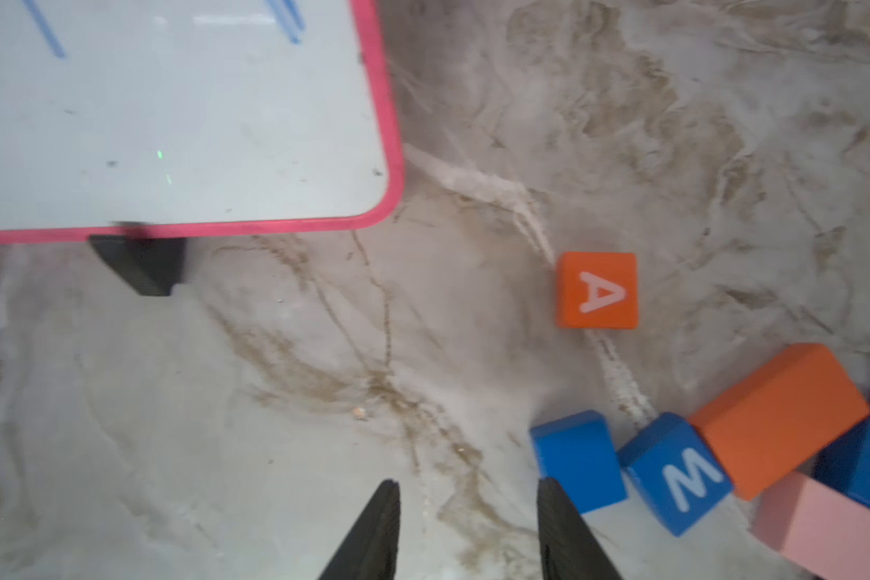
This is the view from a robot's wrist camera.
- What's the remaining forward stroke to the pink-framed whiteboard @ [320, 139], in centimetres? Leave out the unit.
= 6
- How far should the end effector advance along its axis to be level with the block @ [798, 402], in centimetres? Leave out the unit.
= 4
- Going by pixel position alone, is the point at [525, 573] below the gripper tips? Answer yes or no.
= Yes
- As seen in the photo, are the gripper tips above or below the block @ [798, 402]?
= Below
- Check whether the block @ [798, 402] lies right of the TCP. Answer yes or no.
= Yes
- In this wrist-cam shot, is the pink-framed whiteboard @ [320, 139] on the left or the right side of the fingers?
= left
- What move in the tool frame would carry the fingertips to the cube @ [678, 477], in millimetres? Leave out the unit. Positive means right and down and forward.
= [78, 29, 29]
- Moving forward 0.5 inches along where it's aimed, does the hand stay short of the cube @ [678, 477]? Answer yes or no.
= Yes
